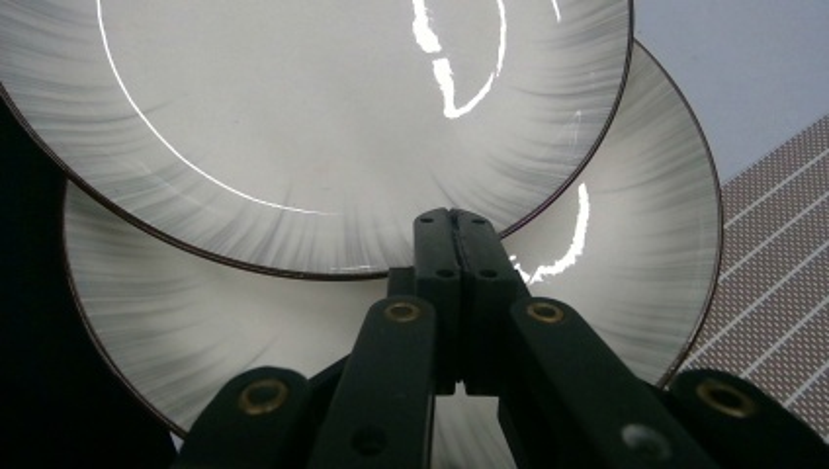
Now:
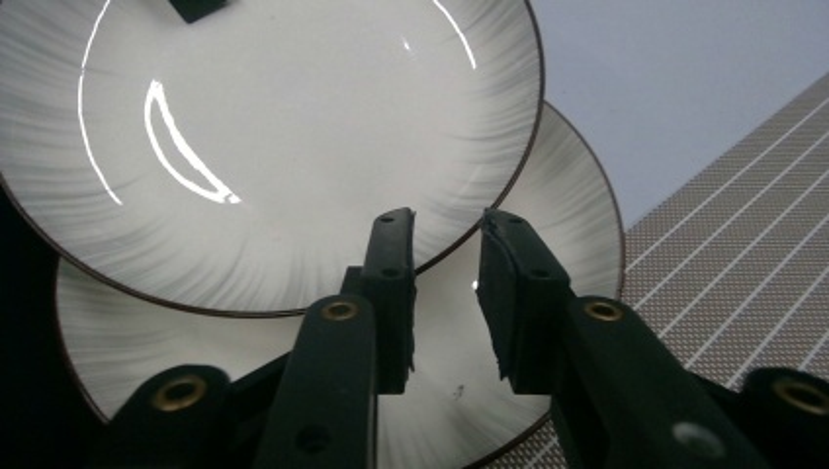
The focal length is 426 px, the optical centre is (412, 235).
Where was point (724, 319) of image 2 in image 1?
[808, 308]
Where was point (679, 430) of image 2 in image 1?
on the gripper
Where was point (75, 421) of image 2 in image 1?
[92, 364]
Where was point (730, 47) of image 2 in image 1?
out of view
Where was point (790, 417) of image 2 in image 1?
on the gripper
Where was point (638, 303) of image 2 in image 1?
[710, 283]
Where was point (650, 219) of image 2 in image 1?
[730, 188]
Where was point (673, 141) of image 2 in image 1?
[764, 98]
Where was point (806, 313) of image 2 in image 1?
out of view
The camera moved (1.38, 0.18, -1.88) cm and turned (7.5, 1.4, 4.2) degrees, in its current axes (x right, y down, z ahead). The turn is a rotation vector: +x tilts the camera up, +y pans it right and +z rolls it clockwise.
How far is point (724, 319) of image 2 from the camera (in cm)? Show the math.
Match in image 1: (808, 308)
Lens distortion: small
Corrected for the turn = (808, 308) rotated by (-7.5, -1.4, -4.2) degrees = (805, 335)
Parallax in x = 805 - 724 = 81 px
Pixels from centre = 805 - 412 = 393 px
Depth = (focal length · move right - pixels from centre · move ahead) / parallax = (426 · 1.38 - 393 · (-1.88)) / 81 = (587.88 - (-738.84)) / 81 = 1326.72 / 81 = 16.4 cm
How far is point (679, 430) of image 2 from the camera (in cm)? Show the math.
Match in image 1: it moves with the camera, so can't triangulate
Estimated depth ≈ 4.4 cm
